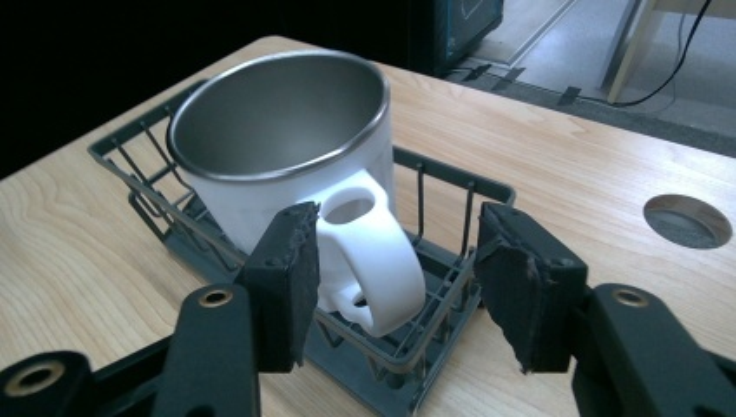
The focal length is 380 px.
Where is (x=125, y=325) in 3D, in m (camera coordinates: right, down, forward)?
(-0.168, 0.082, 0.260)

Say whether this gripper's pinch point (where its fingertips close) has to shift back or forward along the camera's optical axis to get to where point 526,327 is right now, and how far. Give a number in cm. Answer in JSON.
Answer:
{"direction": "back", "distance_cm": 3.8}

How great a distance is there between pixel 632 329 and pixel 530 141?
30.4 cm

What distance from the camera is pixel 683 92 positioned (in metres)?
1.358

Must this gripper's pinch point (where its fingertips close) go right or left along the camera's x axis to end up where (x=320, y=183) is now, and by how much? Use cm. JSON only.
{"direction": "left", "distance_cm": 2.6}

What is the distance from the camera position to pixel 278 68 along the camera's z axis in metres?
0.187

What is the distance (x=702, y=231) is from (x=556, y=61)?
1605 millimetres

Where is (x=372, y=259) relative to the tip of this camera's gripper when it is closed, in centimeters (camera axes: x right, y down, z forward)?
(-0.7, 1.1, 1.3)

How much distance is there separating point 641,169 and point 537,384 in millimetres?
199

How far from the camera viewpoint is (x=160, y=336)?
0.251 meters

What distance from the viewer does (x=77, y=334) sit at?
0.260 meters

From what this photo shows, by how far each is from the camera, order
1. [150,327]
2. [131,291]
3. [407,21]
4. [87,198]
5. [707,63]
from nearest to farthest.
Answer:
1. [150,327]
2. [131,291]
3. [87,198]
4. [407,21]
5. [707,63]

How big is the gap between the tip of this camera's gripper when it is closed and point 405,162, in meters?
0.087

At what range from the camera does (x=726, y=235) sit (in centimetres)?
25.1

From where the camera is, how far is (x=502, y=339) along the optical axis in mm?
221

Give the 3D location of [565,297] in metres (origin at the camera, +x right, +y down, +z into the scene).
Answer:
(0.036, 0.016, 0.068)

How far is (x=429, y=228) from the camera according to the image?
11.18 inches

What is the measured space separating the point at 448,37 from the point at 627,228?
1.431 metres

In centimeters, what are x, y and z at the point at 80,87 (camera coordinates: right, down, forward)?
(-66.2, -27.8, 86.4)

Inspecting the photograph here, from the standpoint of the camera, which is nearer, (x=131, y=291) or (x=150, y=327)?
(x=150, y=327)

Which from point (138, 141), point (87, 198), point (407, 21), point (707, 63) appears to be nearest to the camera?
point (87, 198)

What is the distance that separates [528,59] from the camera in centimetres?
165.2

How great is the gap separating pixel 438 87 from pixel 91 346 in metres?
0.381

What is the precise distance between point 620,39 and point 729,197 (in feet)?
4.689

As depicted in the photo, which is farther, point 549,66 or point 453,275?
point 549,66

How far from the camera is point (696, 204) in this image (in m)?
0.270
